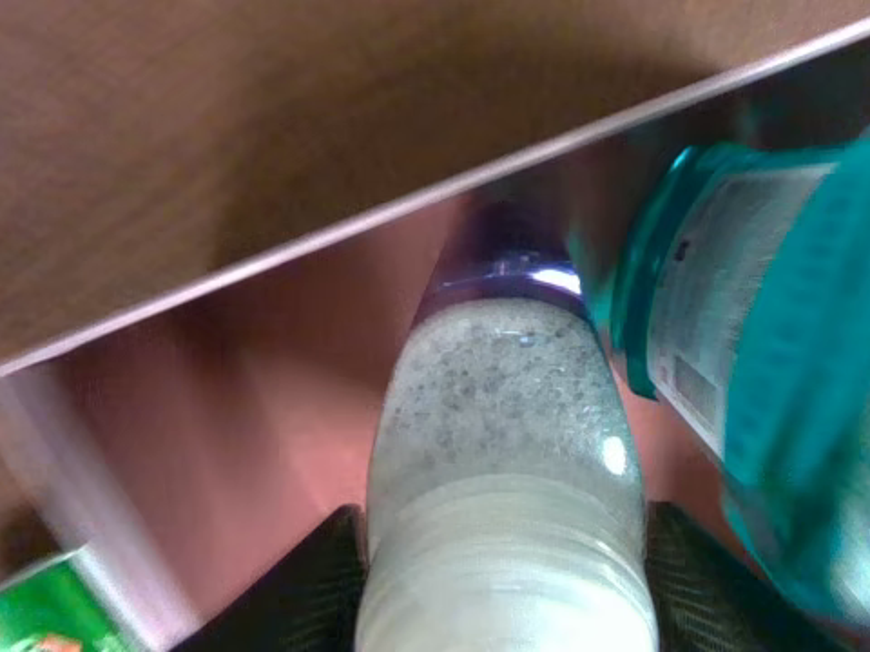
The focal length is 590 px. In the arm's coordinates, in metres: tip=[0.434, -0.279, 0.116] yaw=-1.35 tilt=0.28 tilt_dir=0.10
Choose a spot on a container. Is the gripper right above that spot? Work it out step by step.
Container: at (847, 308)
Spot straight below the gripper: (500, 361)
Offset right in the picture ≈ 0.046 m
Offset up in the picture ≈ 0.039 m
Picture right, in the arm's axes = (cos(yaw), sin(yaw)) = (cos(-1.35), sin(-1.35)) = (0.219, -0.976)
Picture up, in the arm's axes = (-sin(yaw), cos(yaw)) = (0.976, 0.219)
Move = offset right × picture right + offset up × picture up = 0.046 × (0.219, -0.976) + 0.039 × (0.976, 0.219) = (0.048, -0.036) m
Goal = tip + move = (0.434, -0.279) + (0.048, -0.036) = (0.482, -0.315) m
Distance to move = √(0.048² + (-0.036)²) = 0.060 m
Lined up (within 0.02 m)? 0.060 ≥ 0.02, so no
